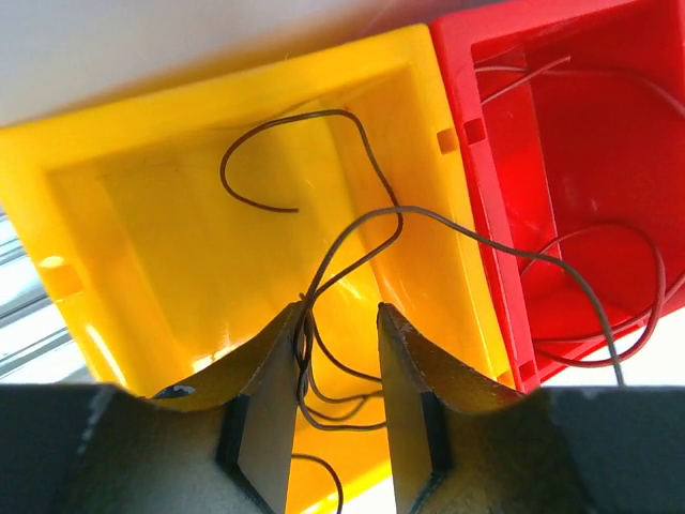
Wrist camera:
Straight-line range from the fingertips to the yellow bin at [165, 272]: 86 mm.
